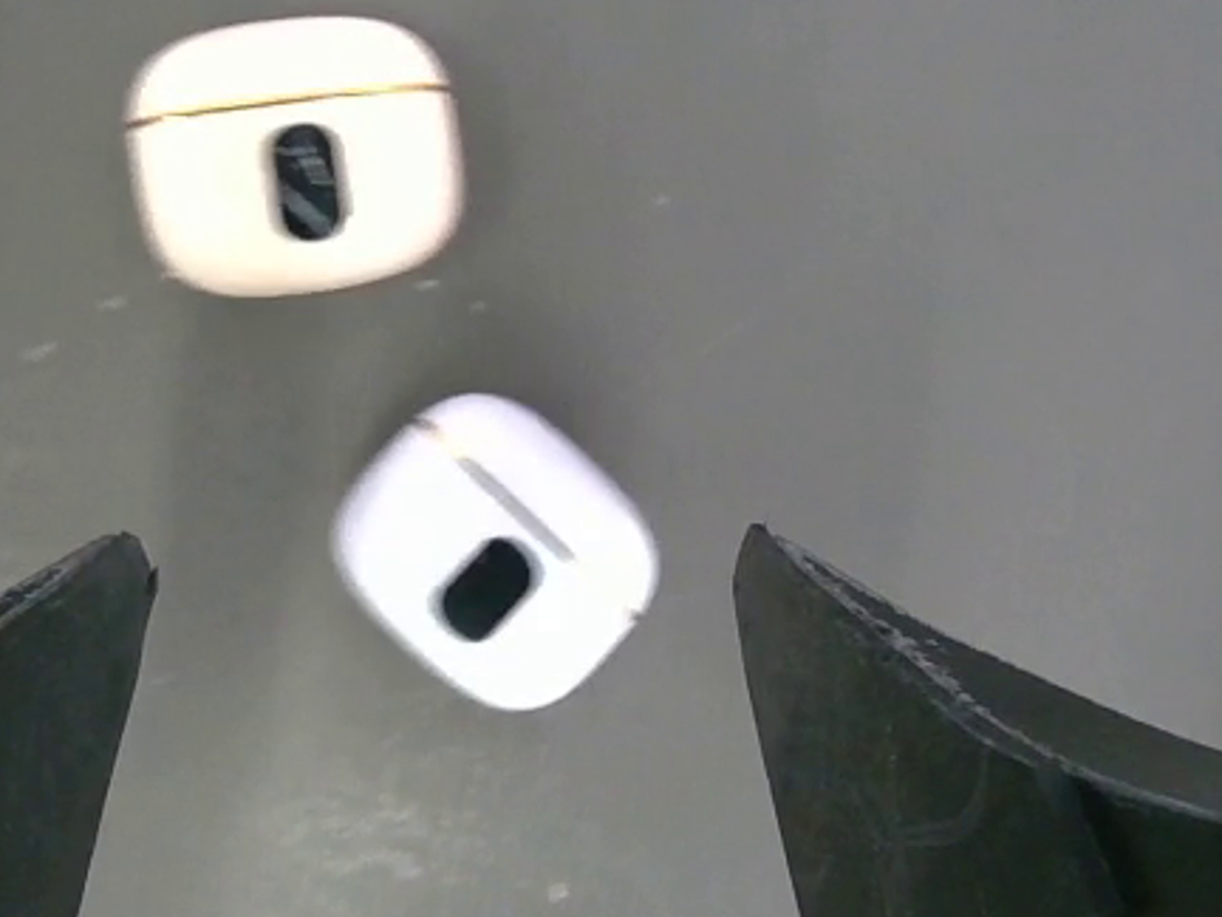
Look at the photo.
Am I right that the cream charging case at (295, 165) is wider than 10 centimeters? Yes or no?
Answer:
no
